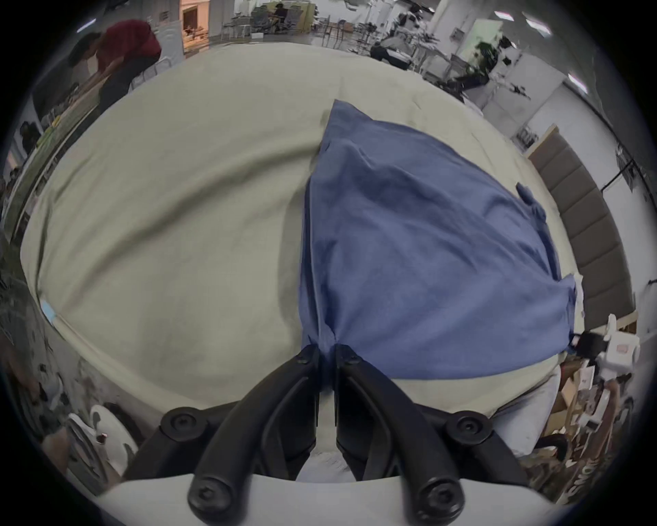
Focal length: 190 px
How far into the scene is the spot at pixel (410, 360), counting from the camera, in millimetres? 130 millimetres
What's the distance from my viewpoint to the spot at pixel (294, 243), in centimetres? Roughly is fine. 13 centimetres
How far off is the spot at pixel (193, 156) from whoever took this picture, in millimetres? 133 millimetres
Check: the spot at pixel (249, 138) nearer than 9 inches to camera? Yes
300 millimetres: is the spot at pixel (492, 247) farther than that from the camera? No
